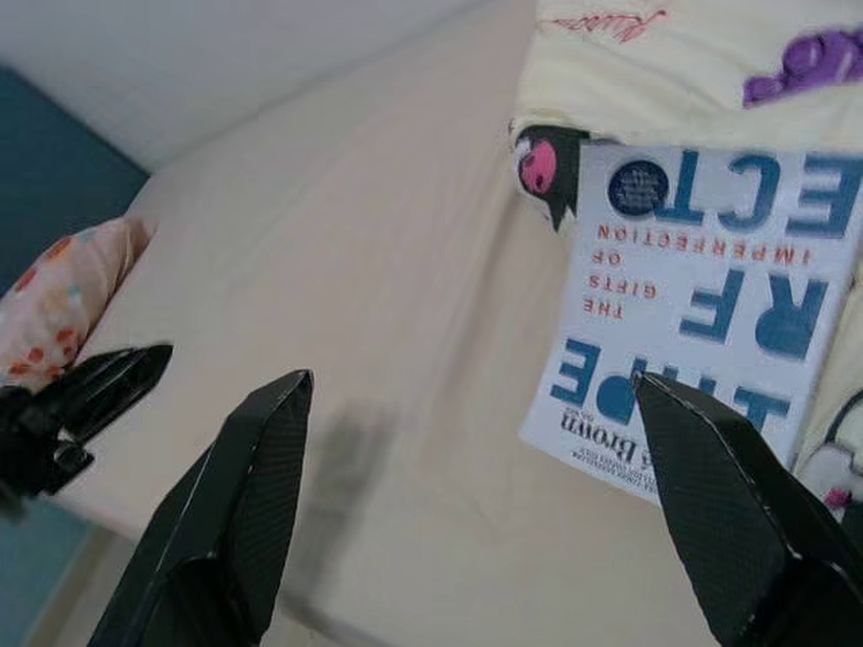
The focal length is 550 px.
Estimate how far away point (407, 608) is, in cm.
34.0
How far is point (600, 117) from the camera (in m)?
0.411
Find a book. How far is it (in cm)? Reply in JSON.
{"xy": [715, 259], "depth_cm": 24.5}
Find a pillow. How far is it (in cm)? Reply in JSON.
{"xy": [55, 303], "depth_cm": 109.7}
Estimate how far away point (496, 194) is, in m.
0.523
